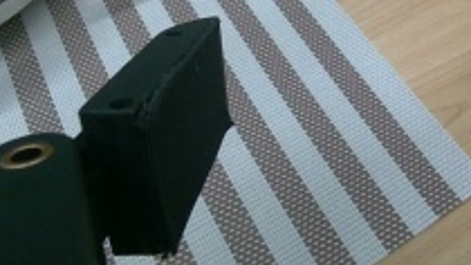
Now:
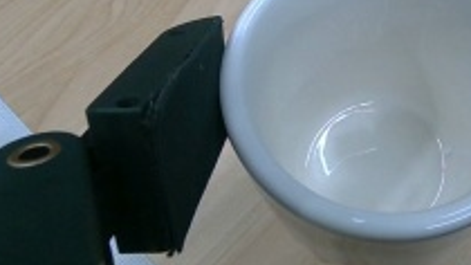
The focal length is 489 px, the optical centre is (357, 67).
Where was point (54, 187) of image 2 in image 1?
on the gripper
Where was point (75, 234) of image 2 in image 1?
on the gripper
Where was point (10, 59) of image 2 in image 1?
out of view
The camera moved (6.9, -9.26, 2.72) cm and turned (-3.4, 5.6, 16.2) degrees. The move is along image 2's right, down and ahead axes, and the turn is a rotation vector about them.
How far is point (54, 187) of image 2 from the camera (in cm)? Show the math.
Match in image 1: it moves with the camera, so can't triangulate
Depth by eye ≈ 6.4 cm
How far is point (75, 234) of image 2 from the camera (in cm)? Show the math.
Match in image 1: it moves with the camera, so can't triangulate
Depth by eye ≈ 5.7 cm
